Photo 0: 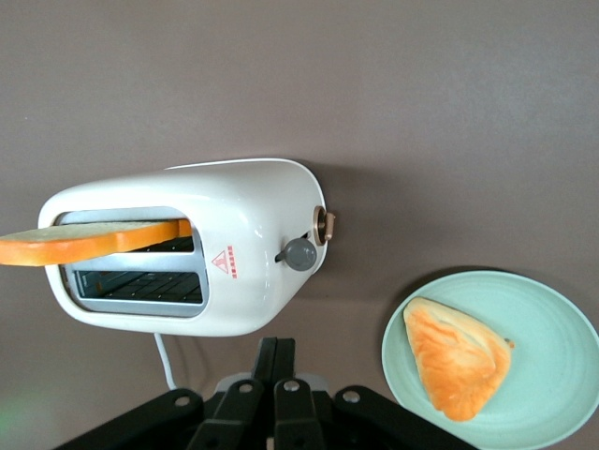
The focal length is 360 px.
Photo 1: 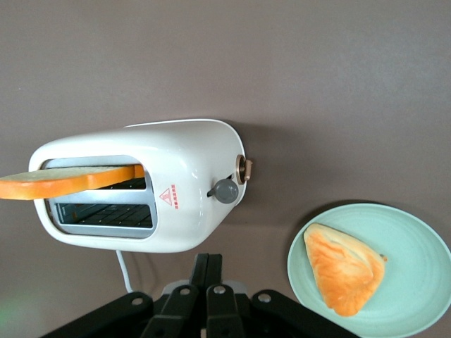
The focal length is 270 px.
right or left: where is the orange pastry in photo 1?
right
